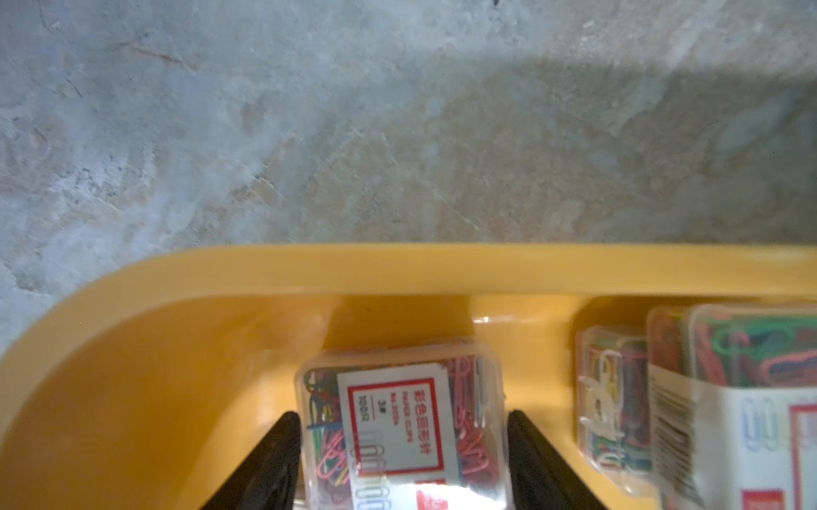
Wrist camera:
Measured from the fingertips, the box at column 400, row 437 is 0.2 inches away.
